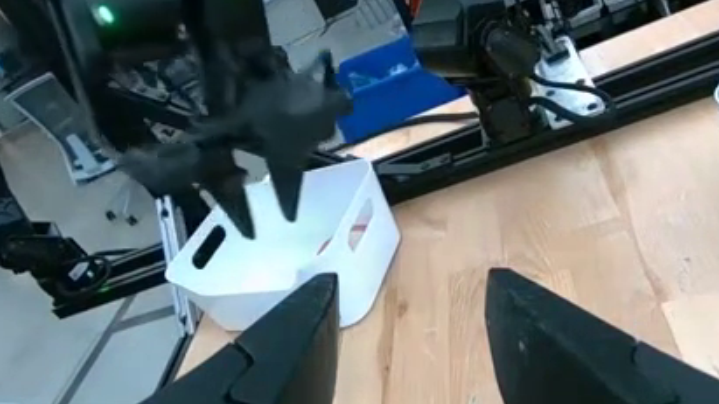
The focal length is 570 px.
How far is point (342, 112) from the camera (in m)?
0.384
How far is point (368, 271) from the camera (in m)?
0.482
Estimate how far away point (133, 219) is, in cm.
359.6
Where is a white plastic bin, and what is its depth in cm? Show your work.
Pixel: (238, 273)
Edges: (173, 283), (398, 232)
Span in the image = √((398 - 173)² + (283 - 232)²) = 231 px
Physical span ≈ 21.9 cm
Distance = focal length · physical span / span in the image = 570 · 21.9 / 231 = 54.0 cm
